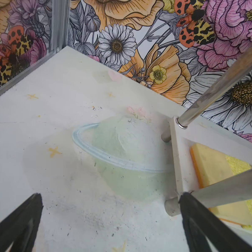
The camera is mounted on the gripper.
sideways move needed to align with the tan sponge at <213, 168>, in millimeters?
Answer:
right 179
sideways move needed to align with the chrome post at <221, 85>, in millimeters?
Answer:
right 193
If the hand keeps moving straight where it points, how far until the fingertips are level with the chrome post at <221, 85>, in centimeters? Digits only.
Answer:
18.8
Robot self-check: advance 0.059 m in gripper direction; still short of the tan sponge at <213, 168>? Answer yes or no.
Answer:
yes
